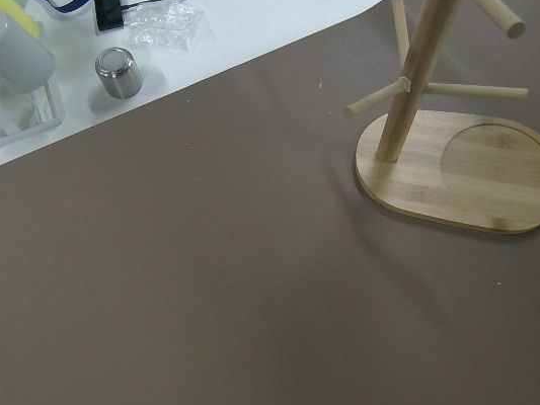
<question>How far into the scene is the surface at [171, 64], counting from the camera?</question>
<answer>0.734 m</answer>
<question>How far does the surface at [146, 207] sit from the surface at [494, 110]?</question>
<answer>0.415 m</answer>
<question>From where this photo was taken, how far away is the surface at [494, 110]?</question>
<answer>0.555 m</answer>
<question>Verify: the surface at [249, 366] has smaller depth from the camera than the surface at [94, 46]. (yes/no)</question>
<answer>yes</answer>
<question>How far into the scene is the surface at [471, 187], counting from the camera?</question>
<answer>0.505 m</answer>
<question>Camera-to-surface at [223, 235] range?</question>
<answer>0.501 m</answer>
<question>Work out how far the surface at [146, 207] is from the camera's viewpoint.</question>
<answer>0.520 m</answer>
